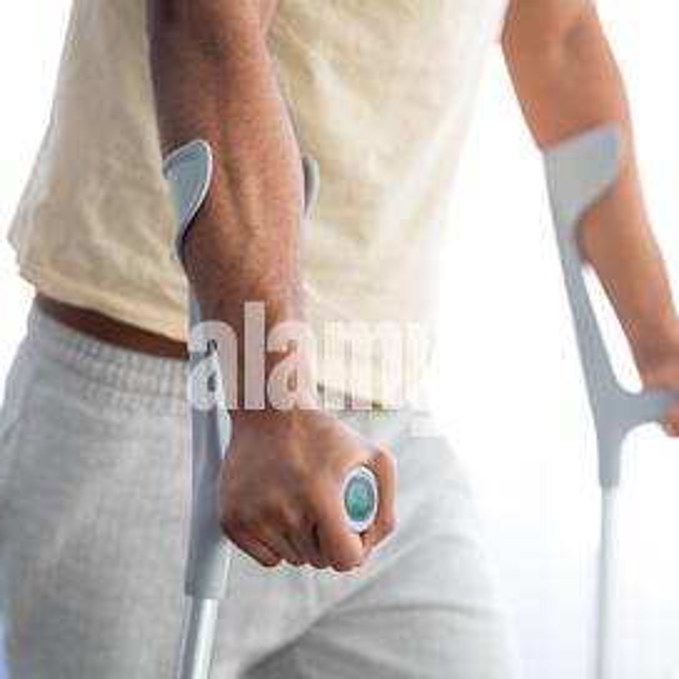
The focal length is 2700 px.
What would the crutch handle seen at (218, 420) measure tip to tip? Use a full sentence. Based on the photo, the length of the crutch handle seen at (218, 420) is estimated at 29 cm.
Seen from the camera, which is farther off, the crutch handle seen at (218, 420) or the gray plastic crutch cuff seen at (567, 210)? Use a full sentence. Of the two, the crutch handle seen at (218, 420) and the gray plastic crutch cuff seen at (567, 210), the farther is the gray plastic crutch cuff.
Range to the gray sweatpants seen at (270, 625)? Use a full sentence. Relative to the camera, the gray sweatpants seen at (270, 625) sits at a depth of 196 cm.
how far is it the gray sweatpants seen at (270, 625) to the gray plastic crutch cuff seen at (567, 210)
Use a full sentence. In the real scene, the gray sweatpants seen at (270, 625) and the gray plastic crutch cuff seen at (567, 210) are separated by 48 cm, point to point.
